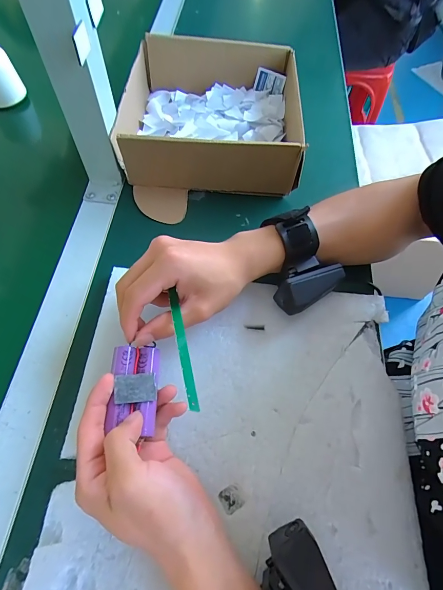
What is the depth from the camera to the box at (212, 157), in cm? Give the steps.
Edges: (113, 128), (304, 126)
Real span across the line of sight ≈ 24.7 cm
Apparent span = sqrt((304 - 113)^2 + (128 - 126)^2) = 191 px
Focal length ≈ 330 px
Distance from the camera = focal length * real span / apparent span = 330 * 24.7 / 191 = 42.7 cm
